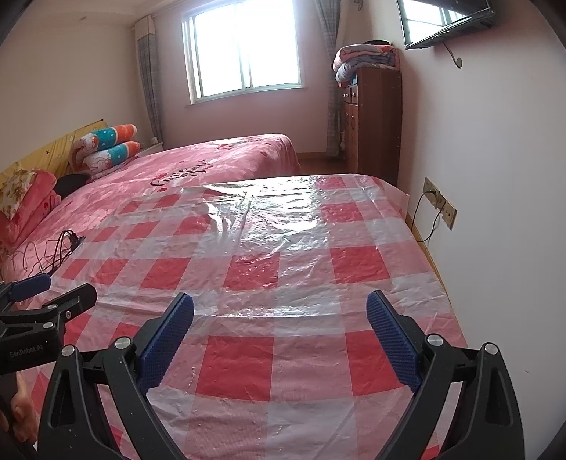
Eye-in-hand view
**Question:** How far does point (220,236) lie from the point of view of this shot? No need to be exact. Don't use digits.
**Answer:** Thirty-one centimetres.

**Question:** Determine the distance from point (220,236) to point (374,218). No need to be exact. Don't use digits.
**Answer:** Twenty-two centimetres.

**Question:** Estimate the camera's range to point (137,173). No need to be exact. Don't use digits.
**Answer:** One hundred twenty centimetres.

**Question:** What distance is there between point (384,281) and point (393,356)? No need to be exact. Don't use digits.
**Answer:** Fourteen centimetres.

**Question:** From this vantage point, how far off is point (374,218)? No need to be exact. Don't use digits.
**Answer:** Thirty centimetres.

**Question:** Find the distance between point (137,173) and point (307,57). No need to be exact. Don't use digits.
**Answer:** Two hundred eight centimetres.

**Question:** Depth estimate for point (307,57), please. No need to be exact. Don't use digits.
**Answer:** One hundred ninety-five centimetres.

